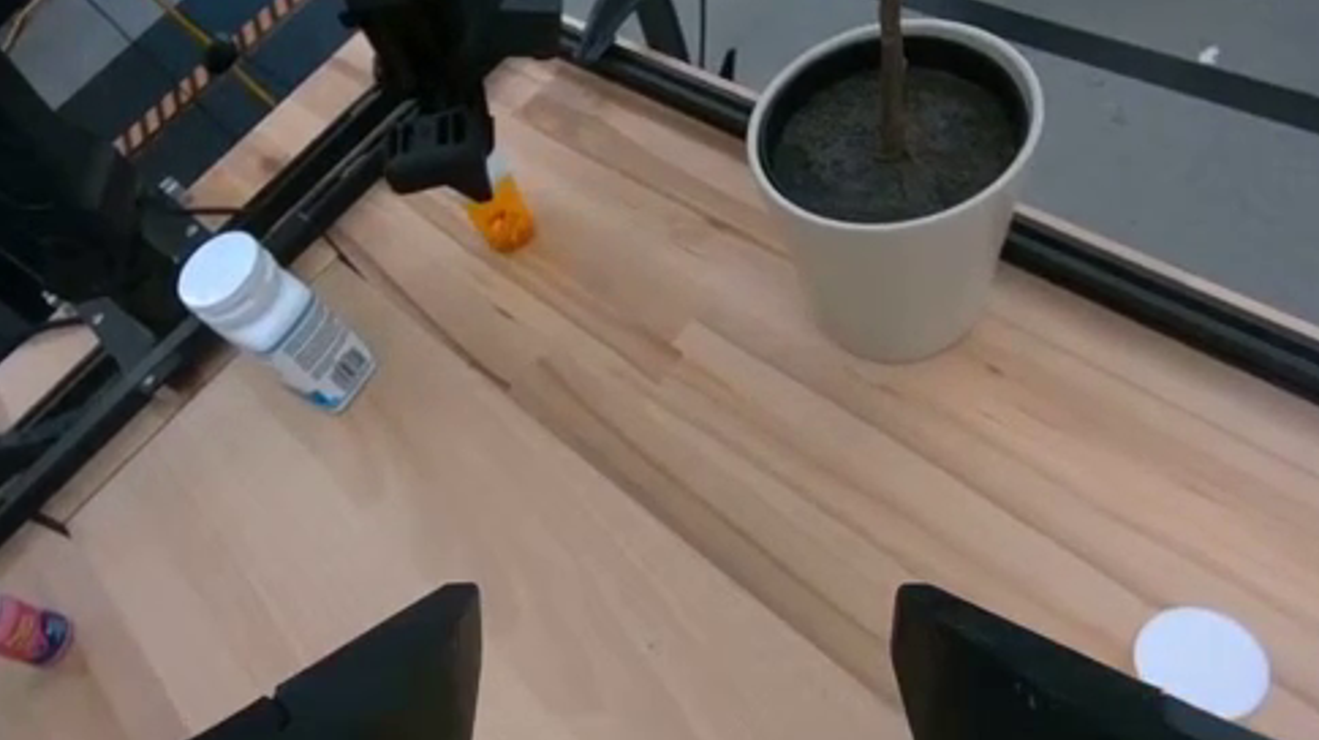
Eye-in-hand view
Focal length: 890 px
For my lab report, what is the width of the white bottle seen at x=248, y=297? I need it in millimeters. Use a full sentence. A gripper closing on the white bottle seen at x=248, y=297 needs an opening of about 37 millimeters.
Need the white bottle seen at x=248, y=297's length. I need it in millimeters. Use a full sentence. Tip to tip, the white bottle seen at x=248, y=297 measures about 89 millimeters.
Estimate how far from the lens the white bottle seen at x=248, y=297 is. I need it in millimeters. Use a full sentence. The distance from the camera to the white bottle seen at x=248, y=297 is 362 millimeters.
